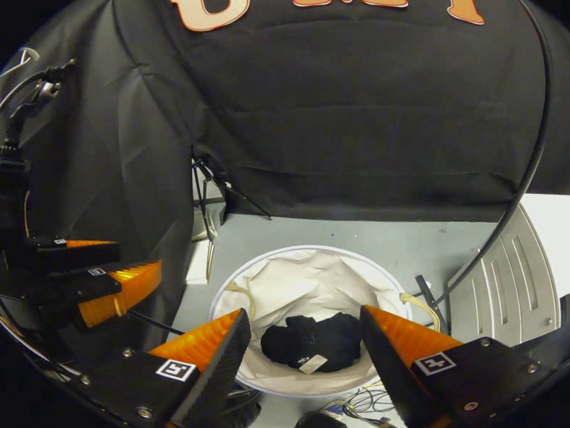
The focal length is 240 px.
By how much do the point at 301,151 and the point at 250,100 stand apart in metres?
0.317

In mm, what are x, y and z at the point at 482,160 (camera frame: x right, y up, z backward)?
(830, 249, -686)

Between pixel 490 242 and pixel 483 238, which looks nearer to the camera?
pixel 490 242

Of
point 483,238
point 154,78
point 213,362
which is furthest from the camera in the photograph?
point 483,238

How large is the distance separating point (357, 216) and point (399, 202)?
230mm

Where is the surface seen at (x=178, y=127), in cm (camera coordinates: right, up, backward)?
(-47.1, 42.2, -87.7)

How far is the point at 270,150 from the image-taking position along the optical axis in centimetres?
95.6

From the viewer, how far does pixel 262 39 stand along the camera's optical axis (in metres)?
0.566

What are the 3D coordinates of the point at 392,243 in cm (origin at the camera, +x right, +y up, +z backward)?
(52.6, -16.8, -104.5)

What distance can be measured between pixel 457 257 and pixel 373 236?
457mm

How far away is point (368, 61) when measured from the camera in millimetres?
556

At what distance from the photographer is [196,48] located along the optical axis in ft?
2.004

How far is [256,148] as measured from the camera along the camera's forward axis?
3.155 feet

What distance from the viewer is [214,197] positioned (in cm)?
123.4

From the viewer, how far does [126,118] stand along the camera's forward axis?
0.700 metres

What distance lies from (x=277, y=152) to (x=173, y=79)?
0.585 metres

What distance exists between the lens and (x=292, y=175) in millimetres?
1035

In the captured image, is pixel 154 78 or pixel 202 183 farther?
pixel 202 183

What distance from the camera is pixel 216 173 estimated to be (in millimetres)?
1056

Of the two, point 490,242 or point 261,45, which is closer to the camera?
point 490,242

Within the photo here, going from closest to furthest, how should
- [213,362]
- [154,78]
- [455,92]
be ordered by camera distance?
[213,362] < [455,92] < [154,78]

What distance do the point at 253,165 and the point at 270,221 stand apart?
1.552 ft

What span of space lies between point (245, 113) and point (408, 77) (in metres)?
0.627
